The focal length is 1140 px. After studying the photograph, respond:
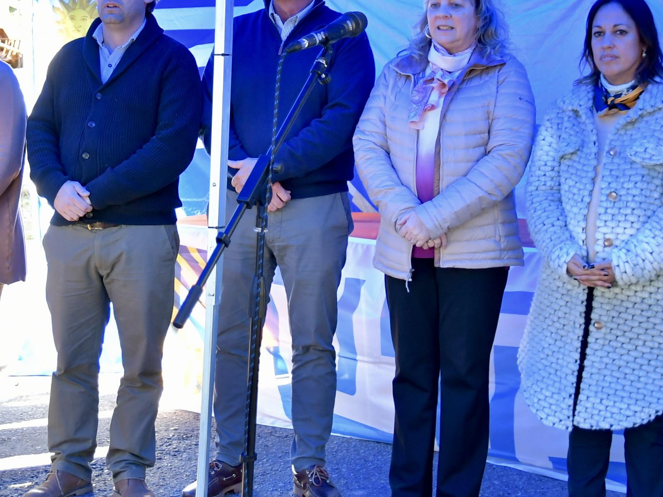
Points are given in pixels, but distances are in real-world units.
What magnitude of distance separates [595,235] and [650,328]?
316 mm

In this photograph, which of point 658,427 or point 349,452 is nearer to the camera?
point 658,427

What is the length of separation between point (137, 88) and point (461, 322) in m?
1.35

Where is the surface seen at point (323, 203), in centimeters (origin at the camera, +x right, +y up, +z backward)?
(-3, 16, -405)

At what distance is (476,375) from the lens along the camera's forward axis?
385cm

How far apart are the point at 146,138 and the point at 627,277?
1633 millimetres

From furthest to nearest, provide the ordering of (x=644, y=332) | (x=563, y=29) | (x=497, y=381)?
(x=563, y=29) > (x=497, y=381) > (x=644, y=332)

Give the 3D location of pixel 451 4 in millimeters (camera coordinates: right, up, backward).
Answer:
(389, 799, -3771)

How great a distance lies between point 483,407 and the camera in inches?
153

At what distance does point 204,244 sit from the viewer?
5303 millimetres

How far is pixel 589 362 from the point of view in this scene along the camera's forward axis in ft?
12.0

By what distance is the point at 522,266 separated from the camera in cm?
427

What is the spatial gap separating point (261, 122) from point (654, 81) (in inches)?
52.2

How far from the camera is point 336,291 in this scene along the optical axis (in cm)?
409

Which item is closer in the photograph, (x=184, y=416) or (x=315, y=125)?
(x=315, y=125)

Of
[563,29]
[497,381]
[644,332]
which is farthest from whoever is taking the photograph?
[563,29]

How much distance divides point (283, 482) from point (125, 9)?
1.88m

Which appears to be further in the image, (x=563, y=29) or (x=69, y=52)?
(x=563, y=29)

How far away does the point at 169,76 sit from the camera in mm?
3941

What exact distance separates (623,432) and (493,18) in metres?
1.43

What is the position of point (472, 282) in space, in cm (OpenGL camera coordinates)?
(45, -11, -378)

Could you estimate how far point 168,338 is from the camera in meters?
5.59

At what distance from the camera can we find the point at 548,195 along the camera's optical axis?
3727 millimetres
